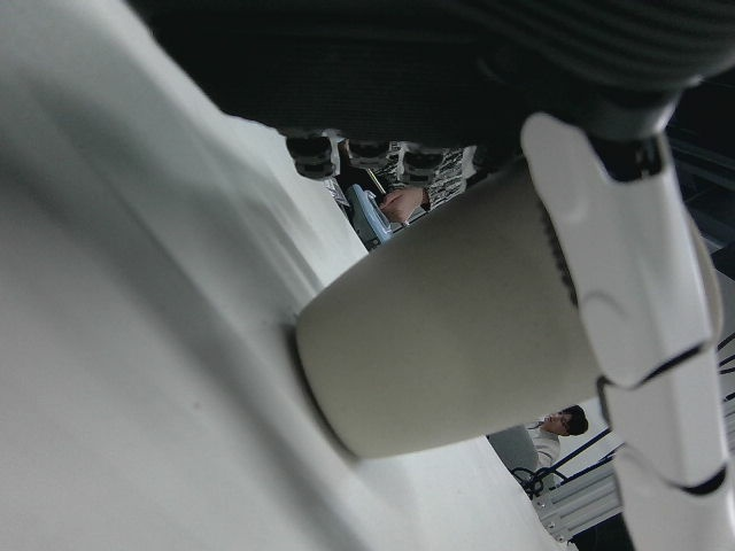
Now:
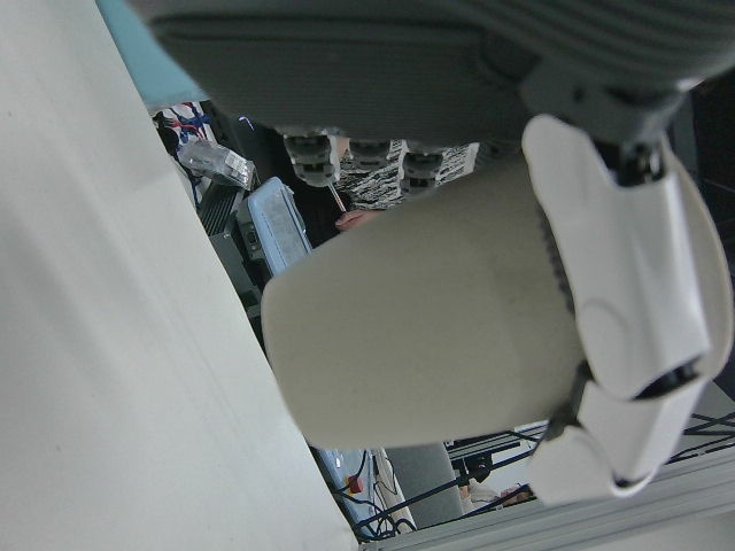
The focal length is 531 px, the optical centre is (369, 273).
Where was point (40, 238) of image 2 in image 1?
hidden
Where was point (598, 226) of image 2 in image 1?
moved
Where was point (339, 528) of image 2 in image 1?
[519, 490]
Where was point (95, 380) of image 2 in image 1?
hidden
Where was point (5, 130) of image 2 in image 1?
[316, 236]
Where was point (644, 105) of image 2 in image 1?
on the gripper
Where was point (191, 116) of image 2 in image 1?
hidden
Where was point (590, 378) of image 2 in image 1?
on the gripper
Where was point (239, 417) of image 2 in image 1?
hidden
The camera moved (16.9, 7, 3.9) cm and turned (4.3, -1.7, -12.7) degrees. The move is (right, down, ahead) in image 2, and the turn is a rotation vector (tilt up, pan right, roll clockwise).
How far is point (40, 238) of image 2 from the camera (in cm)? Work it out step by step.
In image 1: hidden, so can't triangulate
Depth by eye ≈ 27.3 cm
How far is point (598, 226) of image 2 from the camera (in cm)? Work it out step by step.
In image 1: it moved, so can't triangulate
Depth by eye ≈ 7.5 cm
